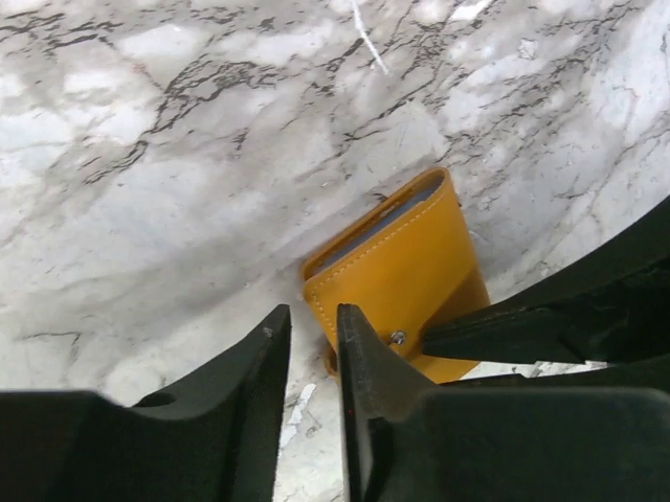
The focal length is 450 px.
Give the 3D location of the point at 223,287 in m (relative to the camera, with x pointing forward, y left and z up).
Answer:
(0.166, 0.041, -0.013)

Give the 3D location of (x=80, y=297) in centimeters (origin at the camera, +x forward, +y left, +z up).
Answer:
(14.4, 8.1, -1.5)

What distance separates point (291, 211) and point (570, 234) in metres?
0.174

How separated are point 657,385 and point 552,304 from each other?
0.145 feet

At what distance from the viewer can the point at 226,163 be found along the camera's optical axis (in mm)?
151

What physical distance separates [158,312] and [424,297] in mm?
104

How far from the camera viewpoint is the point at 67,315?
0.472 ft

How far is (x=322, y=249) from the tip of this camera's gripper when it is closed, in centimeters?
3.7

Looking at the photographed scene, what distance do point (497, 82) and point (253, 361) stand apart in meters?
0.160

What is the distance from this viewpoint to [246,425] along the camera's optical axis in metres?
0.063

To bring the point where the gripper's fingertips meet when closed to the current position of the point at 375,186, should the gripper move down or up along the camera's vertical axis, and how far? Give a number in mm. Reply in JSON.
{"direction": "up", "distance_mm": 46}

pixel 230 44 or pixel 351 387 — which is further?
pixel 230 44

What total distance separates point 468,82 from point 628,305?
10.4cm

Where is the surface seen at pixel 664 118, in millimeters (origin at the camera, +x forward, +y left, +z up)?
(258, -189, 76)

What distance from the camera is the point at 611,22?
210 millimetres

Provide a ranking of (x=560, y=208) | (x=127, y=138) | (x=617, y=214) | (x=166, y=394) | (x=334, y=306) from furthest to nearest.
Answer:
(x=617, y=214)
(x=560, y=208)
(x=334, y=306)
(x=127, y=138)
(x=166, y=394)

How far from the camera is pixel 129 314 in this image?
6.03 inches

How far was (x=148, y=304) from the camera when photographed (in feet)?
0.509

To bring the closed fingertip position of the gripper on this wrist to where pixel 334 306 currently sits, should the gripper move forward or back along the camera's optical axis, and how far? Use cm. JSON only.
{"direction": "forward", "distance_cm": 1.9}

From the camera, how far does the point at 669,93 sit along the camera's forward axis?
25.2cm

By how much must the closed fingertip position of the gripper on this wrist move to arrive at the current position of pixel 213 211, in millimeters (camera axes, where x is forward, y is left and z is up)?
(5, 34, 34)

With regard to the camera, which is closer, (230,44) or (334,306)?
(230,44)

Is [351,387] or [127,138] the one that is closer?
[351,387]

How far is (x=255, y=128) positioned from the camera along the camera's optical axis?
151mm

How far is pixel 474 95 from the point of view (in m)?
0.188

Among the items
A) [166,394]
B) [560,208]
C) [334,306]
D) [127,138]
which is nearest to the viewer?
[166,394]

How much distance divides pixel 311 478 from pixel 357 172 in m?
0.157
